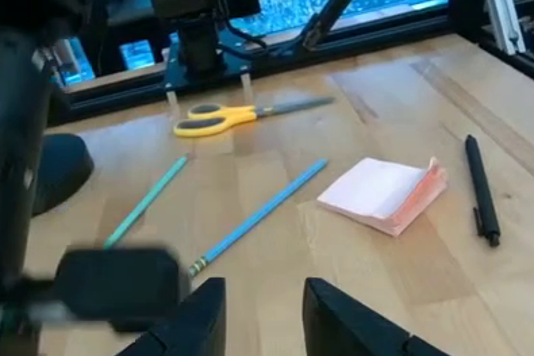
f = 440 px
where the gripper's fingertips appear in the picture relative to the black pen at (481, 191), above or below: below
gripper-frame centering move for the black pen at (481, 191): right 7.4 in, down 1.4 in
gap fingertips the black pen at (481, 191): 11.7 in
